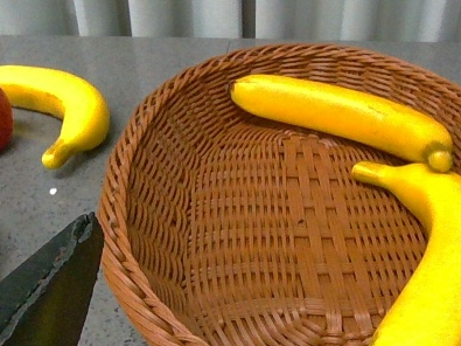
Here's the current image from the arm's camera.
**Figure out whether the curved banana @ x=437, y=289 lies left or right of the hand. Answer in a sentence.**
For alignment with the curved banana @ x=437, y=289, the direction of travel is right.

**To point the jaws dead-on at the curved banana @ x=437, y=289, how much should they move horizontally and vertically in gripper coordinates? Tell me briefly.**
Go 8.3cm right and 10.4cm down.

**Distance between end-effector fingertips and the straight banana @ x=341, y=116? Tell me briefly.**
The straight banana @ x=341, y=116 lies roughly 27.8cm from the fingertips.

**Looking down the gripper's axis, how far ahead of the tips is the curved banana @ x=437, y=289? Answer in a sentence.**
For the fingertips to be even with the curved banana @ x=437, y=289, the arm must advance 6.9cm.

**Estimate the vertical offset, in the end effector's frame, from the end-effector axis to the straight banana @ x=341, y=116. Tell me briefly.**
Shift 11.3cm down.

